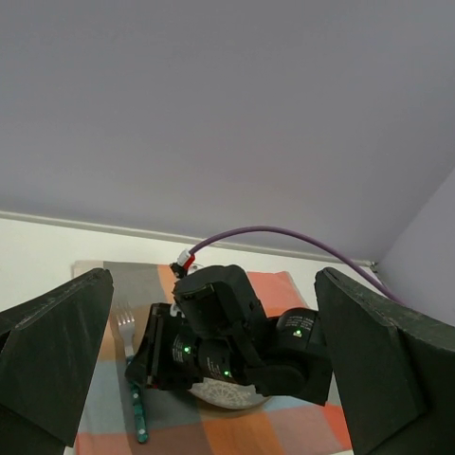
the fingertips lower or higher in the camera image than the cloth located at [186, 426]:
Higher
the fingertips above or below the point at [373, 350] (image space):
Above
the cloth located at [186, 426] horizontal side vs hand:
Left
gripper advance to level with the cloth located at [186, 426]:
2.8 cm
